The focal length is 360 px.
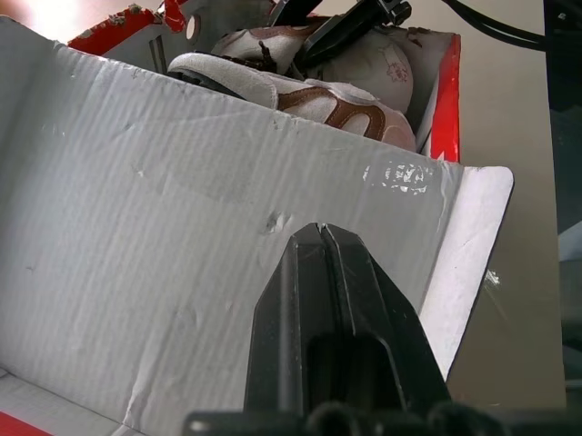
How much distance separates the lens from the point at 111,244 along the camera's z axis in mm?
131

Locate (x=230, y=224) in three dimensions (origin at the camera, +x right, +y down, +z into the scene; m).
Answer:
(-0.022, 0.002, 0.129)

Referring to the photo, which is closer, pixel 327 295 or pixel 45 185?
pixel 327 295

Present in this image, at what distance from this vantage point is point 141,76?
141 mm

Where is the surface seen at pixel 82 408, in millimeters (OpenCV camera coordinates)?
(-75, 68, 128)

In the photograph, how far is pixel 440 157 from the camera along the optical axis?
149mm

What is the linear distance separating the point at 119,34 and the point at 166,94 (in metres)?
0.07

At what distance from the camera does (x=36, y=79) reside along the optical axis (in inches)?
5.69

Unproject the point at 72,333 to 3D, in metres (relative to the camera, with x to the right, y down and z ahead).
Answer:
(-0.080, 0.041, 0.130)

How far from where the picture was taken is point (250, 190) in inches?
5.14

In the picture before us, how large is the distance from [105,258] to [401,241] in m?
0.11

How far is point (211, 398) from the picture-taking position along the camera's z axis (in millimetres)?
123

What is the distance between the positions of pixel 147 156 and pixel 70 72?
0.169 feet

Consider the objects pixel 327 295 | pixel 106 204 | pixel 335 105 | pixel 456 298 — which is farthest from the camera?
pixel 335 105

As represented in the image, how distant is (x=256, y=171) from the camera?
0.13m

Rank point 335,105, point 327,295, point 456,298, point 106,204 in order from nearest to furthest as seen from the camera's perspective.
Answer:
point 327,295 < point 456,298 < point 106,204 < point 335,105

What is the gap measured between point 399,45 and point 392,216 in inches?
5.31

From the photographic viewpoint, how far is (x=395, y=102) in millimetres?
209

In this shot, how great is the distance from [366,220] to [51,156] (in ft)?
0.41

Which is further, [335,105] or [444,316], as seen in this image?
[335,105]

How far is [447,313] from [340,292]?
6.4 centimetres

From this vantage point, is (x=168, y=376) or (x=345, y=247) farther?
(x=168, y=376)

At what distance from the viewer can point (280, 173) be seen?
0.431ft
